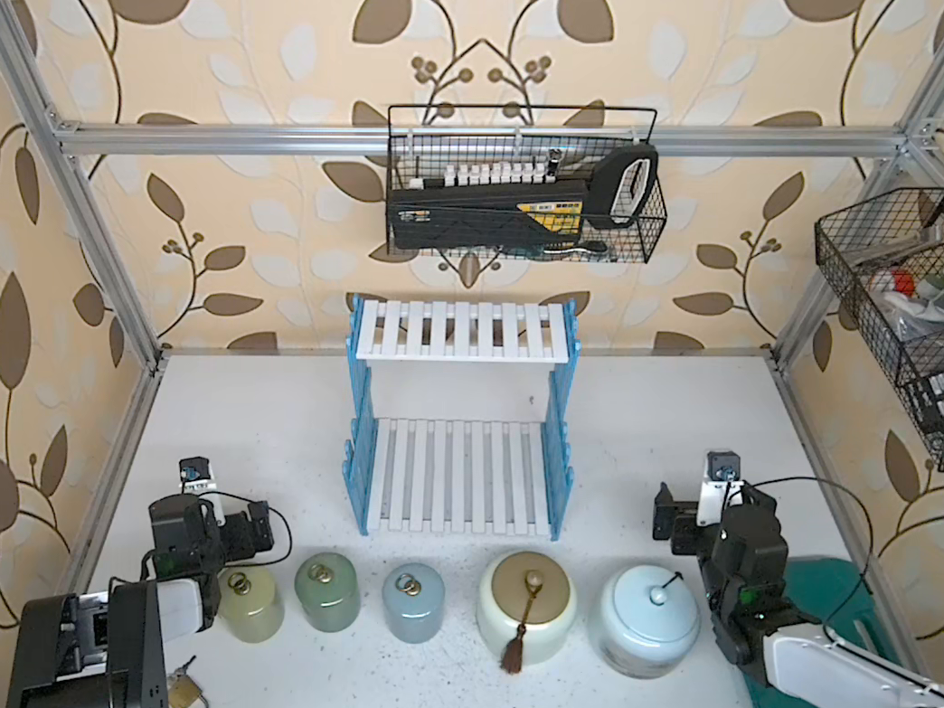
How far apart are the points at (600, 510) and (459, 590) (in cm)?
24.7
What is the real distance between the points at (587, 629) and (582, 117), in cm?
70.4
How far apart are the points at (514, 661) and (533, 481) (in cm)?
29.4
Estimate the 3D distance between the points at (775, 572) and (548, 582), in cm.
26.0
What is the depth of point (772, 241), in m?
1.084
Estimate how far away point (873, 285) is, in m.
0.885
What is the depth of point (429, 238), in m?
0.877
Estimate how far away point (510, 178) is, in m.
0.853
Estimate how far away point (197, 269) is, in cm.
112.6
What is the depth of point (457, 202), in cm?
84.1
